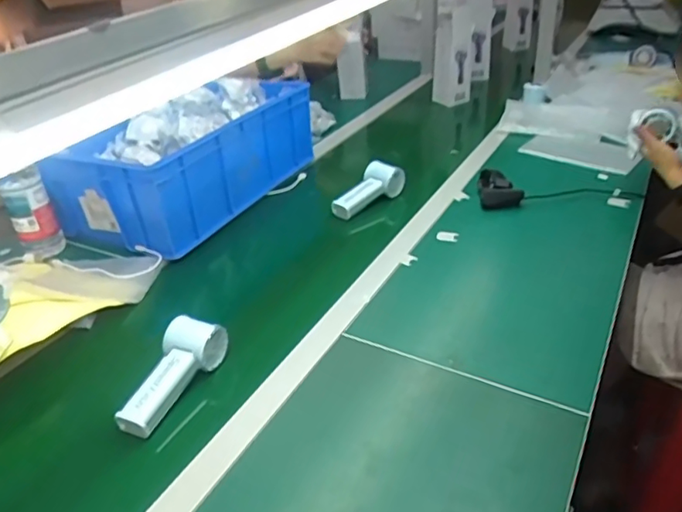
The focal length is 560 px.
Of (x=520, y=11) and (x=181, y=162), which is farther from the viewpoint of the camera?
(x=520, y=11)

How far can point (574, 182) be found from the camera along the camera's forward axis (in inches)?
40.44

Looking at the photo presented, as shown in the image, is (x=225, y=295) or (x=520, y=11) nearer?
(x=225, y=295)

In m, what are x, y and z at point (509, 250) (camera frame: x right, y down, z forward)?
(0.290, -0.010, 0.959)

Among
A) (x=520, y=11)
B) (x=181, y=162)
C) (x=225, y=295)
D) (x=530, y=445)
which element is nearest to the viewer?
(x=530, y=445)

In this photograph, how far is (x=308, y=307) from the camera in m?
1.064

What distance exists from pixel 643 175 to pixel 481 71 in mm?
877

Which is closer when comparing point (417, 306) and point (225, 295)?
point (417, 306)

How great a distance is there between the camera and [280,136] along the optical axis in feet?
3.616

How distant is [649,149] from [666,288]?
251mm

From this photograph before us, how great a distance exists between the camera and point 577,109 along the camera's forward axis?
1.157 m

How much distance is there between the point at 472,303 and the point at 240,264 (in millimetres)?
417

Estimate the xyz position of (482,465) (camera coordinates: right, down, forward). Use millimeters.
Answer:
(137, 204, 544)

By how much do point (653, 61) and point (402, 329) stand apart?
107.9 cm

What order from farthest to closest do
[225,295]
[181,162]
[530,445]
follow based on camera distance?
[225,295] > [181,162] > [530,445]

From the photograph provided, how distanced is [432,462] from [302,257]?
579 millimetres

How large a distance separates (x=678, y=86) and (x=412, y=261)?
3.779 feet

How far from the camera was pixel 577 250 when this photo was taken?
0.966 meters

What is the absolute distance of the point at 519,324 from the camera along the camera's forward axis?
0.932m

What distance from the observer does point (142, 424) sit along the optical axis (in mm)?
591

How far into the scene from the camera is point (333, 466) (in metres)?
0.554

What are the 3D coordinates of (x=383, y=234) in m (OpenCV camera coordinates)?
(0.080, -0.041, 1.067)

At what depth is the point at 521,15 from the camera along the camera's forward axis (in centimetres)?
144.5
